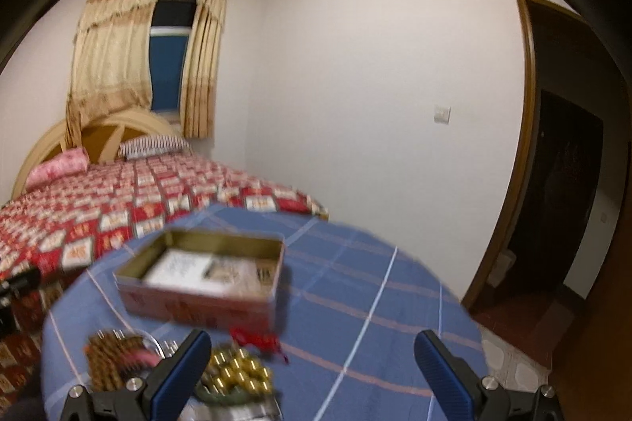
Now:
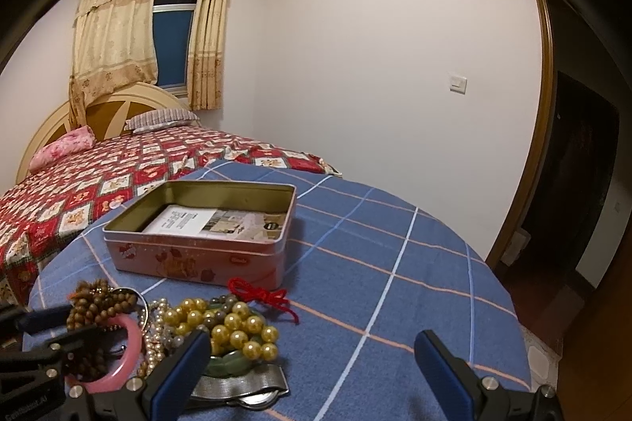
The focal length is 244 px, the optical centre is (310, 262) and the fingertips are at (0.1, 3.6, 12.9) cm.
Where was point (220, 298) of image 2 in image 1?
[225, 344]
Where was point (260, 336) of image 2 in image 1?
[258, 374]
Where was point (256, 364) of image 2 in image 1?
[256, 395]
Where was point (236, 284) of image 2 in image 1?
[236, 332]
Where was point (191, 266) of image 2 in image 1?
[197, 314]
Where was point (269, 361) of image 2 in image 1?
[265, 393]
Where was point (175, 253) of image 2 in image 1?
[183, 304]
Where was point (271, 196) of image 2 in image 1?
[262, 245]
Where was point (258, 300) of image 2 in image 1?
[255, 344]
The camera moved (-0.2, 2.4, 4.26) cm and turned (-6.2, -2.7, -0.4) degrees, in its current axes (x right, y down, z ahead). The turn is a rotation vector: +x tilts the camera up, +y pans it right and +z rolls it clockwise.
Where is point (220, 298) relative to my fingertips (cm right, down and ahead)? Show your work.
Same point in image 1: (225, 344)
Lens distortion: too large to triangulate
Estimated depth ≈ 16.7 cm
Right of the camera ≈ -6.5 cm
Down from the camera ≈ 2.6 cm
From the fingertips = (right, down, depth) - fingertips = (-6.5, 2.6, 16.7) - (0.1, 3.6, 12.9) = (-6.6, -1.0, 3.8) cm
Between the fingers? no
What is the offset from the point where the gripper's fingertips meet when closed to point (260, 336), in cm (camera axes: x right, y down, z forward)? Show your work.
Same point in image 1: (258, 374)
Lens distortion: too large to triangulate
Estimated depth ≈ 14.2 cm
Right of the camera ≈ -3.0 cm
Down from the camera ≈ 4.5 cm
From the fingertips = (right, down, depth) - fingertips = (-3.0, 4.5, 14.2) - (0.1, 3.6, 12.9) = (-3.1, 0.9, 1.3) cm
Between the fingers? maybe
